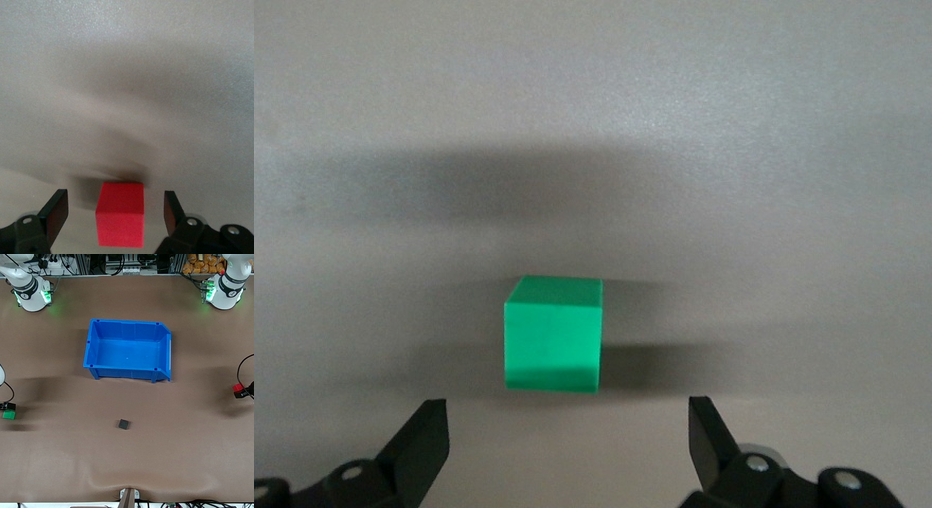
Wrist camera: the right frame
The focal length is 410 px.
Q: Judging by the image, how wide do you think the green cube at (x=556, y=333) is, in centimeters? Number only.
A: 3.6
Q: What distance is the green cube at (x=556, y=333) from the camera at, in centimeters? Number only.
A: 15.0
